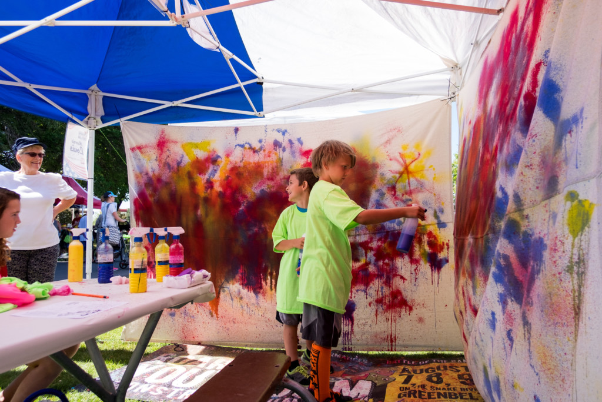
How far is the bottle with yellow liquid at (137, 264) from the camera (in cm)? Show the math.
Endpoints: (138, 237), (137, 293)
Actual size ≈ 27.2 cm
Size in pixels = √((138 - 137)² + (293 - 237)²) = 56 px
Focal length ≈ 400 px
Distance = focal length × actual size / size in pixels = 400 × 27.2 / 56 = 194.3 cm
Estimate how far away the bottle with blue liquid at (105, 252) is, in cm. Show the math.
Endpoints: (105, 228), (105, 283)
Actual size ≈ 30.3 cm
Size in pixels = 283 - 228 = 55 px
Distance = focal length × actual size / size in pixels = 400 × 30.3 / 55 = 220.4 cm
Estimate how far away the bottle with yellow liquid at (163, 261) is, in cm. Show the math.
Endpoints: (161, 234), (161, 282)
Actual size ≈ 27.9 cm
Size in pixels = 282 - 234 = 48 px
Distance = focal length × actual size / size in pixels = 400 × 27.9 / 48 = 232.5 cm
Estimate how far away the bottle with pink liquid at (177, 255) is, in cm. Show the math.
Endpoints: (176, 235), (176, 275)
Actual size ≈ 23.1 cm
Size in pixels = 275 - 235 = 40 px
Distance = focal length × actual size / size in pixels = 400 × 23.1 / 40 = 231.0 cm
